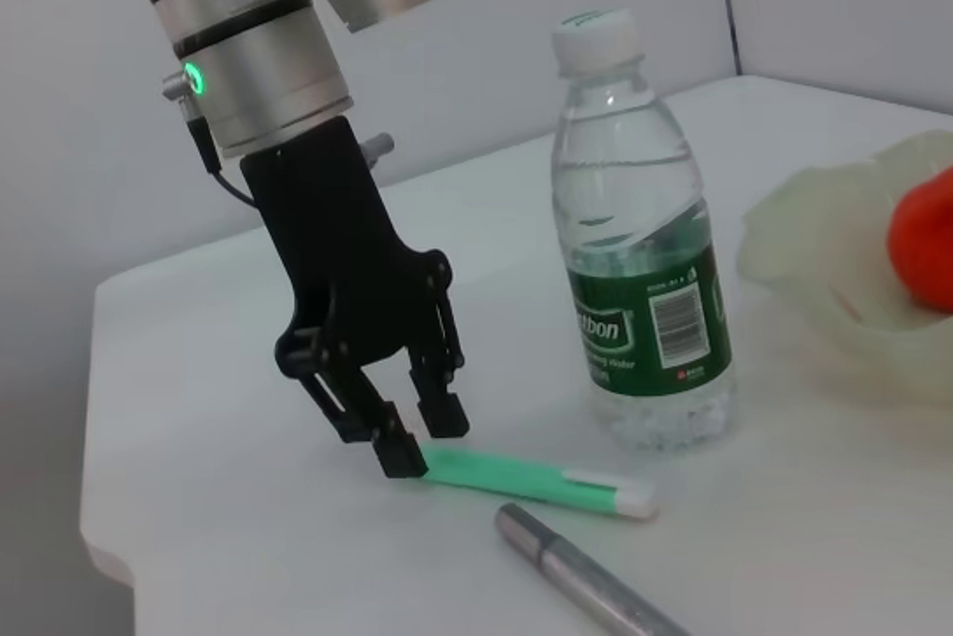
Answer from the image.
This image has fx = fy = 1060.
[request] Tell me the width of the bottle in the real world.
[reply] 2.3 in
[request] What distance is the green glue from the camera at?
[reply] 16.7 in
[request] Give me the longest visible dimension of the bottle.
[reply] 7.0 in
[request] please estimate depth for the bottle
[reply] 16.0 in
